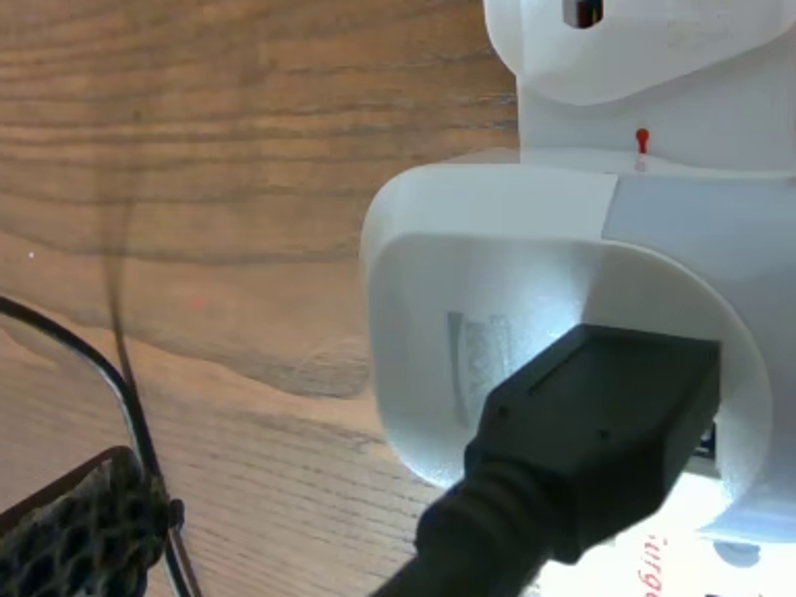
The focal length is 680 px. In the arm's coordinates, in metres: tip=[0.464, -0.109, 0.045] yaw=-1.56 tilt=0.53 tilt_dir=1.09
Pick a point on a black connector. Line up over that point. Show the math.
Black connector: pixel (600, 413)
Going straight down, the gripper lands at: (463, 479)
Gap right in the picture ≈ 0.026 m
Gap up in the picture ≈ 0.027 m
Picture right, in the arm's axes = (cos(yaw), sin(yaw)) = (cos(-1.56), sin(-1.56)) = (0.011, -1.000)
Picture up, in the arm's axes = (-sin(yaw), cos(yaw)) = (1.000, 0.011)
Move = gap right × picture right + gap up × picture up = 0.026 × (0.011, -1.000) + 0.027 × (1.000, 0.011) = (0.027, -0.026) m
Goal = tip + move = (0.464, -0.109) + (0.027, -0.026) = (0.491, -0.135) m
Length of the move = √(0.027² + (-0.026)²) = 0.037 m
Lined up to begin with (within 0.02 m)? 0.037 ≥ 0.02, so no
